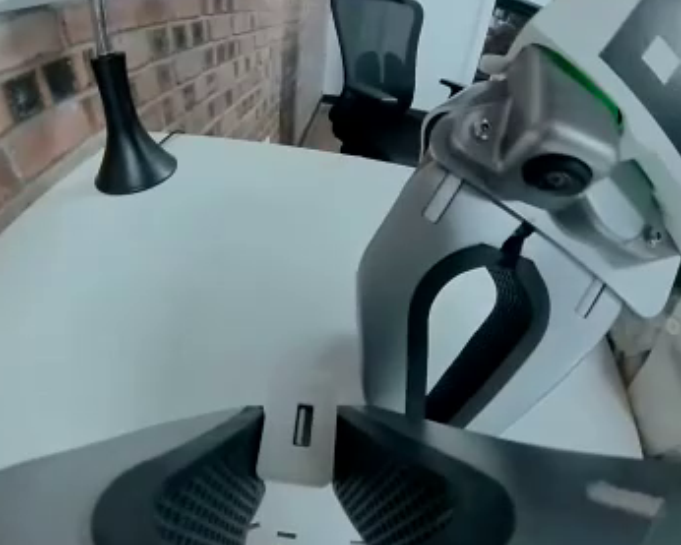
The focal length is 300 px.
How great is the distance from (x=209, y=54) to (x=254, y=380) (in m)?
0.686

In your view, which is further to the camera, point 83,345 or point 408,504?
point 83,345

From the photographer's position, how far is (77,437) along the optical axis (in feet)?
0.364

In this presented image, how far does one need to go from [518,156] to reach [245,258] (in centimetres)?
19.3

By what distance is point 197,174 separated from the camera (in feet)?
0.944

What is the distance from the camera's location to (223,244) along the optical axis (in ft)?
0.742

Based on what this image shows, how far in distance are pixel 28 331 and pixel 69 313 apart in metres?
0.035

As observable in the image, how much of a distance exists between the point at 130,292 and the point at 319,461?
0.566 ft

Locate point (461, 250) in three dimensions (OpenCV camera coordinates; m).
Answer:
(0.039, -0.007, 0.095)

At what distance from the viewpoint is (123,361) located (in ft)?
0.483

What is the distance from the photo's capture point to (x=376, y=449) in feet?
0.273

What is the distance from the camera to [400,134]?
117.5 centimetres

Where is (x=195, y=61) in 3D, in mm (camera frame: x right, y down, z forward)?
(-276, -427, 471)

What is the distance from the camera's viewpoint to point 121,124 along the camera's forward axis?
224 millimetres

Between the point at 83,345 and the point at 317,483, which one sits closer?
the point at 317,483

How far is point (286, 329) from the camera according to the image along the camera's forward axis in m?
0.186

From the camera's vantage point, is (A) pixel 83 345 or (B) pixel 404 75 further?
(B) pixel 404 75

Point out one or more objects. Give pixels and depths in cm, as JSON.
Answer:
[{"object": "office chair", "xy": [376, 42], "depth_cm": 107.9}, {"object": "white charger", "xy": [298, 433], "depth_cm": 10.2}]
